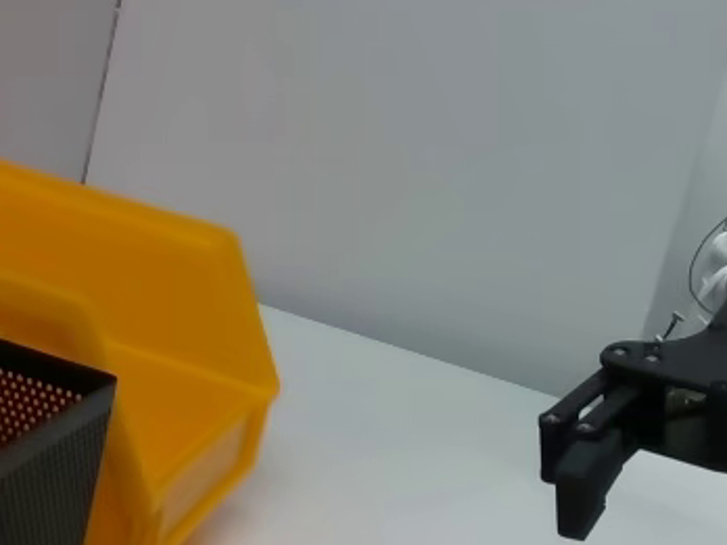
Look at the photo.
Verify: the spot at pixel (588, 24) has smaller depth from the camera than the trash can seen at (13, 287).
(A) Yes
(B) No
(B)
How much is the distance from the spot at pixel (677, 276) to the trash can seen at (13, 287)?
(A) 223.6 centimetres
(B) 334.3 centimetres
(A)
Camera distance of the spot at pixel (59, 44)?
(A) 170.7 centimetres
(B) 80.0 centimetres
(B)
Is the camera more than 20 centimetres away from the spot at pixel (715, 358)?
(A) Yes
(B) No
(A)
How much is the distance from the spot at pixel (535, 449) to the spot at pixel (588, 24)?
(A) 28.2 centimetres
(B) 6.1 centimetres
(C) 13.1 centimetres
(D) 2.8 centimetres
(A)
the camera and the spot at pixel (542, 356) less than 200 centimetres apart?
(A) No
(B) Yes
(B)
